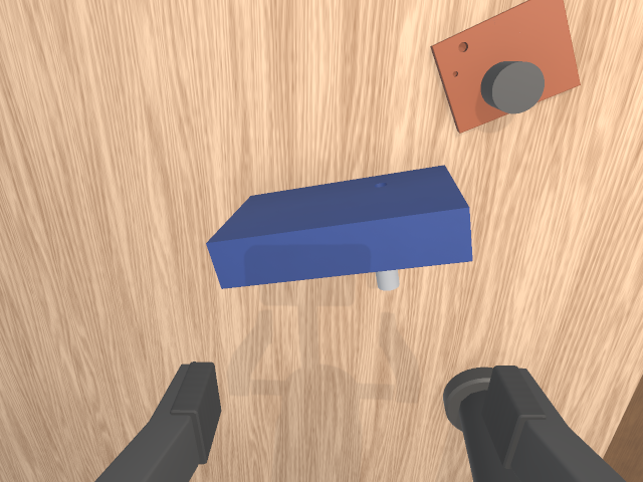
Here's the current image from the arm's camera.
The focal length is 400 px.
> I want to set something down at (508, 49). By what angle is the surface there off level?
Approx. 0 degrees
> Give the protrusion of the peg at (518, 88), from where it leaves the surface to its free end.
Approx. 3.8 cm
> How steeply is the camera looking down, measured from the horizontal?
Approx. 64 degrees
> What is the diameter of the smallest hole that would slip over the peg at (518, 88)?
Approx. 3.5 cm
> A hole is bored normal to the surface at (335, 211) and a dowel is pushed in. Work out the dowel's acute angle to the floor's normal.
Approx. 90 degrees
